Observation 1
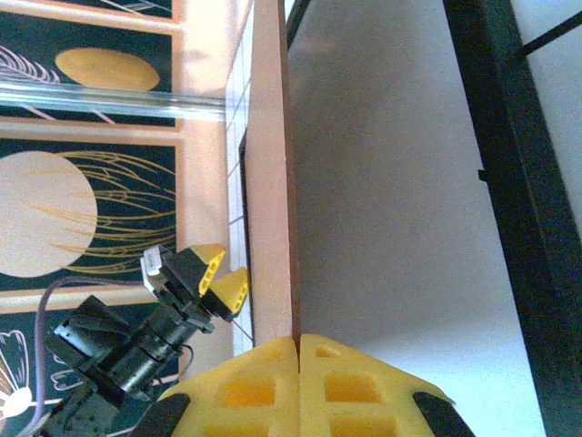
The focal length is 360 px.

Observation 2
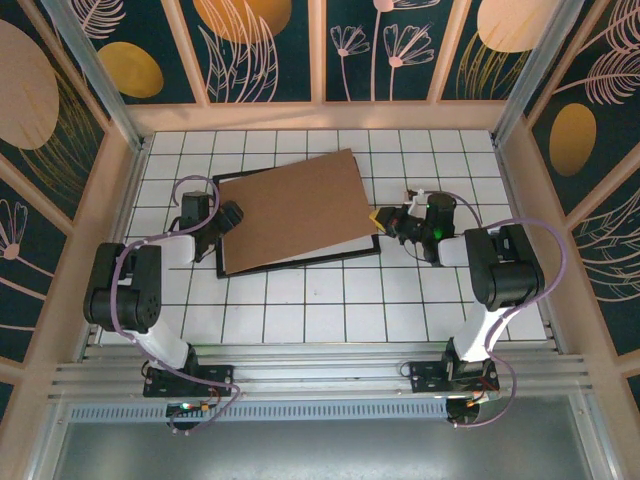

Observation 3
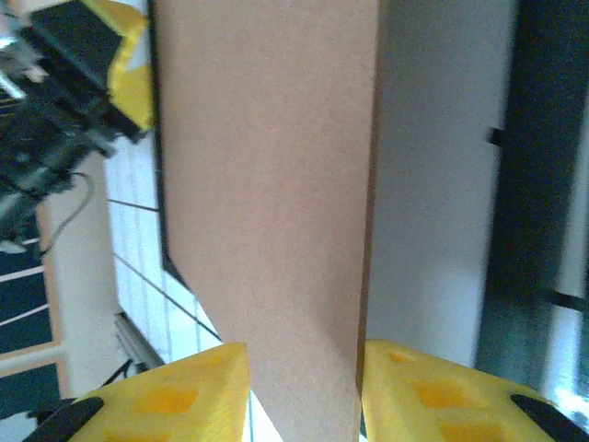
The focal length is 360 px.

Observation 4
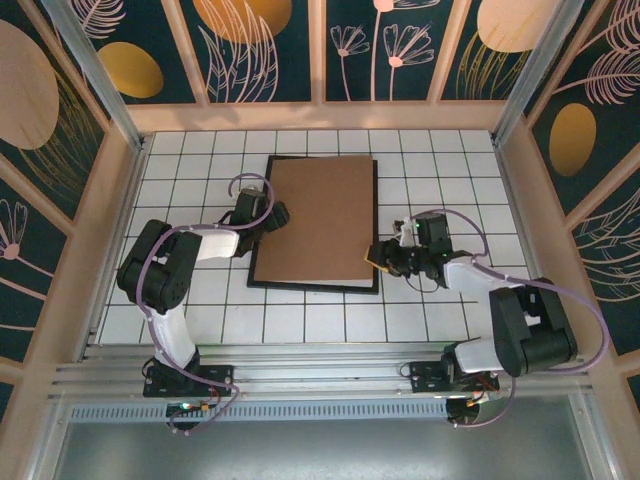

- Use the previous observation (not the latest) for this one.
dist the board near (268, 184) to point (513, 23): 8.8 centimeters
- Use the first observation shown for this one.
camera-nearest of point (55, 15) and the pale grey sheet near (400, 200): The pale grey sheet near (400, 200)
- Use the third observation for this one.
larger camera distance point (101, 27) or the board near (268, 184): Point (101, 27)
